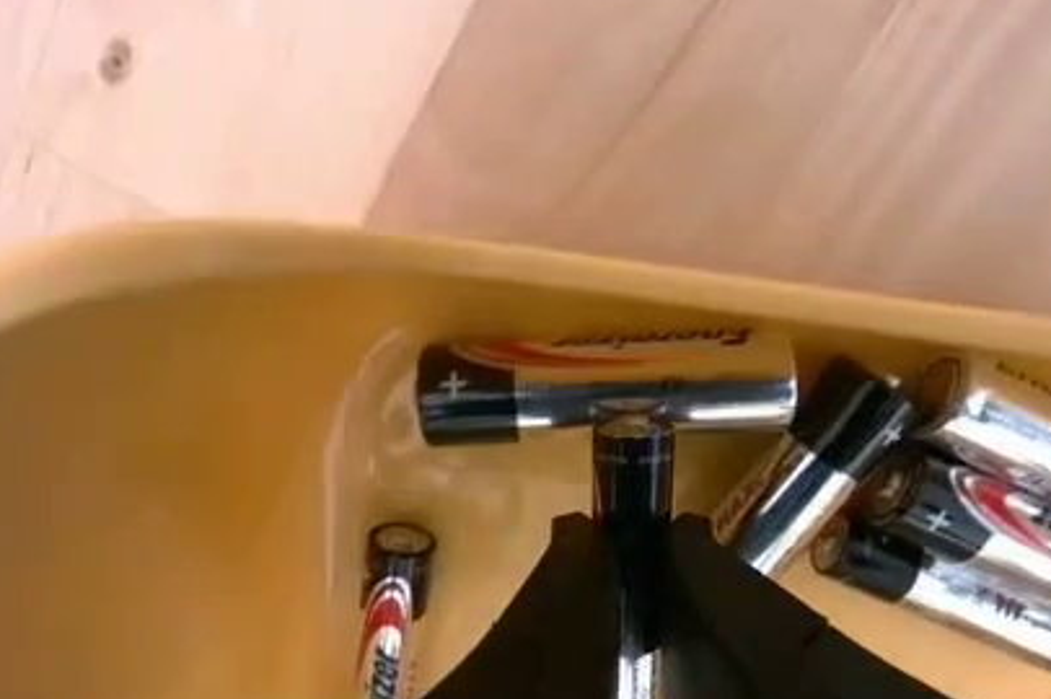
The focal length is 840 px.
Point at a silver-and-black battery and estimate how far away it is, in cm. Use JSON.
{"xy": [503, 389], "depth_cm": 10.8}
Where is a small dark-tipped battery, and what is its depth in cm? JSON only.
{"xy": [956, 594], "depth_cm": 12.5}
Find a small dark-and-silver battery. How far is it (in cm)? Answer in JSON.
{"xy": [1021, 428], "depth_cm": 11.0}
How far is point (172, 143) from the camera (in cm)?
11.5
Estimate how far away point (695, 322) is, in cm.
11.4
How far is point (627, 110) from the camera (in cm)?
11.4
